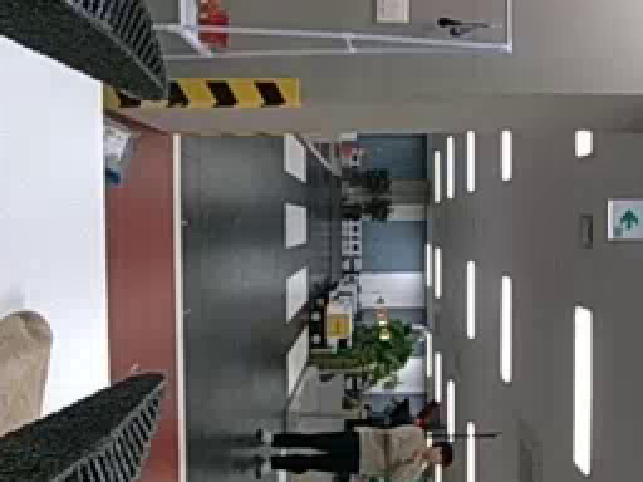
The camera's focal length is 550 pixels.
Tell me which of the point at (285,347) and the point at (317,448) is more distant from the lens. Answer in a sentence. The point at (285,347) sits farther back.
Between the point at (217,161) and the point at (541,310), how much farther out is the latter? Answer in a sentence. That's about 110 centimeters.
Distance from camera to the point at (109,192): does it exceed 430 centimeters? Nope
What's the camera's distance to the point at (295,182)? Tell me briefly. 769 centimeters from the camera.
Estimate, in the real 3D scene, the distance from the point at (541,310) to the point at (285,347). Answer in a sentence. That's roughly 317 centimeters.
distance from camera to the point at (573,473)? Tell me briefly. Roughly 423 centimeters.
